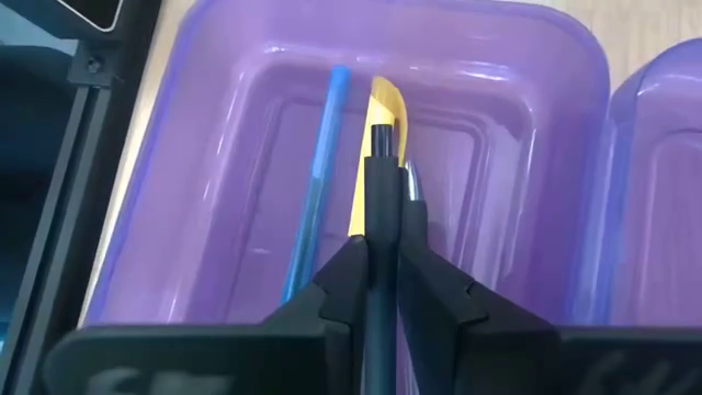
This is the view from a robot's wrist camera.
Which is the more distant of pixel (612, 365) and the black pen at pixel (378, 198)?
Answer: I'd go with the black pen at pixel (378, 198).
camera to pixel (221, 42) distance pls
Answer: Close to 14.9 cm.
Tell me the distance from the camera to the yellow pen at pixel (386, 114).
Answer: 12.3 cm, roughly.
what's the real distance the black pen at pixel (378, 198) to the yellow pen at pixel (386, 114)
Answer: It comes to 3.4 cm.
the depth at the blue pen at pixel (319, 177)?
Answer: Its depth is about 14.0 cm.
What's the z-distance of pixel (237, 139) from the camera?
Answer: It's about 14.7 cm away.
